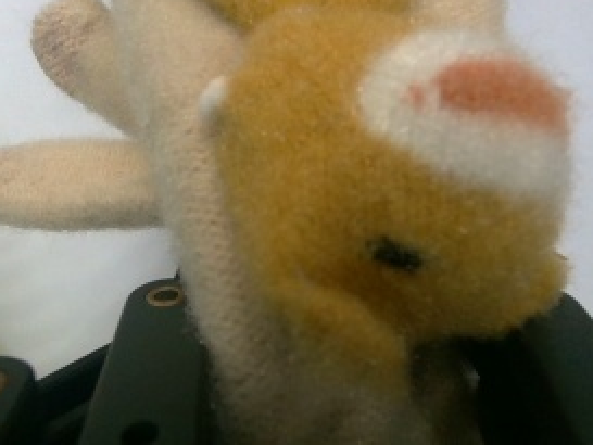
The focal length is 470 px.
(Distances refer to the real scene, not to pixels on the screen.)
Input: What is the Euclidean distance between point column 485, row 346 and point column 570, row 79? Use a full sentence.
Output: The straight-line distance between point column 485, row 346 and point column 570, row 79 is 0.184 m.
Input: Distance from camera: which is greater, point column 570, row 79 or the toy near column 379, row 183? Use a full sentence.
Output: Ranking point column 570, row 79 and the toy near column 379, row 183 by depth, the farther comes out as point column 570, row 79.
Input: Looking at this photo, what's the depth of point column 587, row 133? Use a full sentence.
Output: Measured from the camera, point column 587, row 133 is 0.206 m away.
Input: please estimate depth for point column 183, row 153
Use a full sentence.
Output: In camera coordinates, point column 183, row 153 has a depth of 0.071 m.
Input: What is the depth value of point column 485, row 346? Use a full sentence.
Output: Relative to the camera, point column 485, row 346 sits at a depth of 0.073 m.
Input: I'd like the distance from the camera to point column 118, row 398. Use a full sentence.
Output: Point column 118, row 398 sits 0.056 m from the camera.
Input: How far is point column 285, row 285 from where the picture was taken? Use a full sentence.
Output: Point column 285, row 285 has a depth from the camera of 0.063 m.
